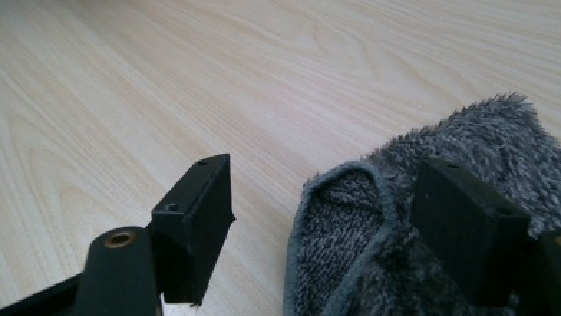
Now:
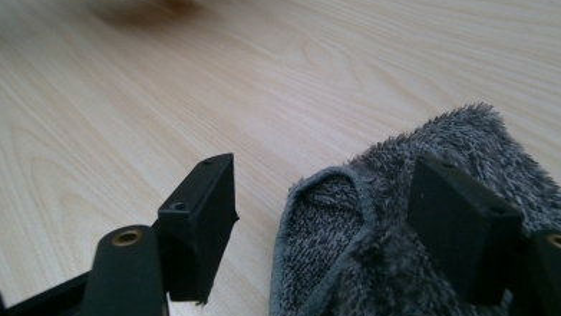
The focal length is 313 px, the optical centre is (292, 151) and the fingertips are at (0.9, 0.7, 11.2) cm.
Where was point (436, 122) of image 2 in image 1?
[464, 114]
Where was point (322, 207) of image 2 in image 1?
[338, 204]
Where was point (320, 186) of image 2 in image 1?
[337, 182]
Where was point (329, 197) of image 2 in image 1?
[346, 194]
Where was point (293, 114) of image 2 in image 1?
[305, 104]
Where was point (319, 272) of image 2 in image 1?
[335, 274]
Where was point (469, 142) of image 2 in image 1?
[501, 136]
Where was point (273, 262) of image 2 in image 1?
[286, 263]
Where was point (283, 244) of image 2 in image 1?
[297, 245]
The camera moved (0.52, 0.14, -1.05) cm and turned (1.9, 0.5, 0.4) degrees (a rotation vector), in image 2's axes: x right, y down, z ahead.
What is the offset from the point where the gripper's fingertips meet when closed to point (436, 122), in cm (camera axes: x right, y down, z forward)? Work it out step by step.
Same point in image 1: (464, 114)
Lens distortion: small
Corrected for the turn = (464, 114) rotated by (-1.9, -0.5, -0.4) degrees = (460, 123)
Disparity in x = 460 − 436 = 24 px
Pixels from centre = 460 − 292 = 168 px
Depth = (focal length × move right − pixels from centre × move ahead) / disparity = (313 × 0.52 − 168 × (-1.05)) / 24 = (162.76 − (-176.4)) / 24 = 339.16 / 24 = 14.1 cm
Right of the camera = (x − centre x) × depth / focal length = (436 − 292) × 14.1 / 313 = 6.5 cm
Down from the camera = (y − centre y) × depth / focal length = (122 − 151) × 14.1 / 313 = -1.3 cm
Offset = (right, down, depth) − fingertips = (6.5, -1.3, 14.1) − (0.9, 0.7, 11.2) = (5.6, -2.0, 2.9) cm
Would the fingertips close on that exact spot? no
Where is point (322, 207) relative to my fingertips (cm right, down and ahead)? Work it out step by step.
Same point in image 1: (338, 204)
Lens distortion: small
Corrected for the turn = (338, 204) rotated by (-1.9, -0.5, -0.4) degrees = (336, 214)
Disparity in x = 336 − 322 = 14 px
Pixels from centre = 336 − 292 = 44 px
Depth = (focal length × move right − pixels from centre × move ahead) / disparity = (313 × 0.52 − 44 × (-1.05)) / 14 = (162.76 − (-46.2)) / 14 = 208.96 / 14 = 14.9 cm
Right of the camera = (x − centre x) × depth / focal length = (322 − 292) × 14.9 / 313 = 1.4 cm
Down from the camera = (y − centre y) × depth / focal length = (207 − 151) × 14.9 / 313 = 2.7 cm
Offset = (right, down, depth) − fingertips = (1.4, 2.7, 14.9) − (0.9, 0.7, 11.2) = (0.5, 2.0, 3.7) cm
Would the fingertips close on that exact spot? no
